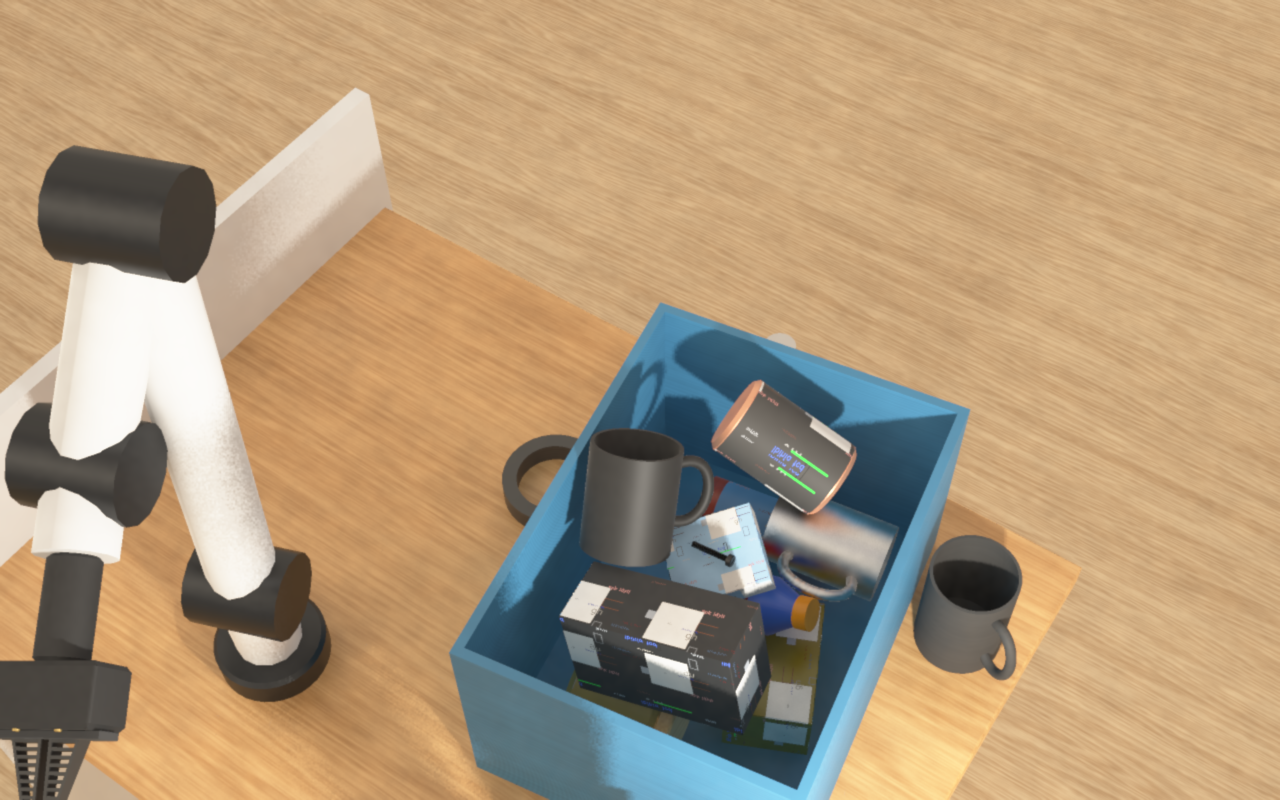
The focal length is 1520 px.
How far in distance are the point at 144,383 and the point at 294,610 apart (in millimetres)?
326

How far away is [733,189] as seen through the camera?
307.9 cm

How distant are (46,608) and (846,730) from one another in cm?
63.4

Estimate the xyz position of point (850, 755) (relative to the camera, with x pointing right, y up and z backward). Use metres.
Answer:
(0.191, -0.322, -1.379)

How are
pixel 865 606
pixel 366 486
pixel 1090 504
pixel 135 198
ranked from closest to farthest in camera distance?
pixel 135 198, pixel 865 606, pixel 366 486, pixel 1090 504

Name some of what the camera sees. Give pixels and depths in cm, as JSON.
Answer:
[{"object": "can", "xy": [784, 447], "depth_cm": 131.3}]

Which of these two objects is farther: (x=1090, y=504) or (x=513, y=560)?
(x=1090, y=504)

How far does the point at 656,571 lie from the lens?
4.903ft

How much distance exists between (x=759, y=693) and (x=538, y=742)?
0.624ft

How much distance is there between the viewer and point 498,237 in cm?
300.9

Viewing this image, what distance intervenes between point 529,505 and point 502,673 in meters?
0.345

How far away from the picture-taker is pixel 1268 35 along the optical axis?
10.956 ft

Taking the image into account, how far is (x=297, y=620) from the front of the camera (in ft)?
4.474

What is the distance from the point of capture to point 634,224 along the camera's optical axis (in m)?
3.025

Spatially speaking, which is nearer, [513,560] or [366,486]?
[513,560]

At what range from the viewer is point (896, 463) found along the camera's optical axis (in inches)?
56.31

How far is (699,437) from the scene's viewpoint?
154.3 centimetres

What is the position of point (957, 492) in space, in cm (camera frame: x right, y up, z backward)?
(54.9, -16.0, -263.1)
